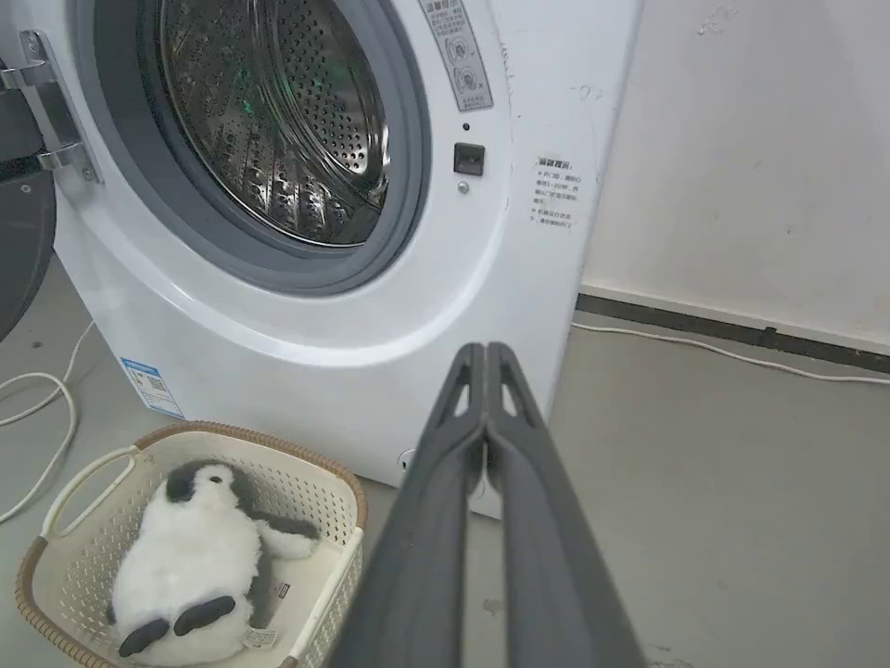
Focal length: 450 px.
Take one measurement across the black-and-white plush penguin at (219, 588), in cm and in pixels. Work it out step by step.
Actual span ≈ 17.1 cm
Edge pixels: (138, 536), (268, 619)
Span in pixels = sqrt((268 - 138)^2 + (619 - 536)^2) = 154 px
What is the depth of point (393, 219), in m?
0.38
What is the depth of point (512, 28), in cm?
26.1
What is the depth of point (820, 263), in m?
0.79
